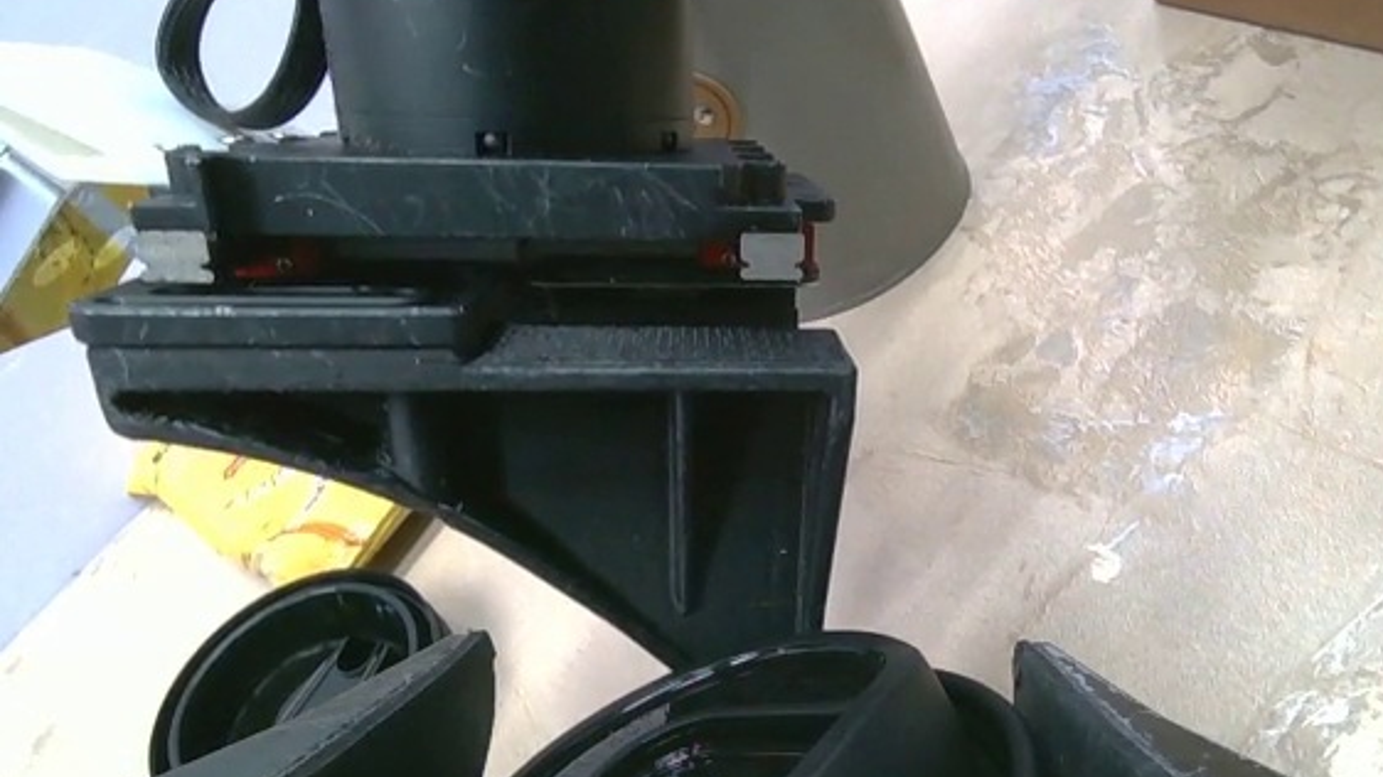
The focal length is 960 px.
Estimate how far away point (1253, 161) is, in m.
0.30
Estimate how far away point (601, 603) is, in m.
0.16
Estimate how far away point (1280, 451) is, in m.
0.23
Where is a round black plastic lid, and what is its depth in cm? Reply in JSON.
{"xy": [330, 630], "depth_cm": 31.9}
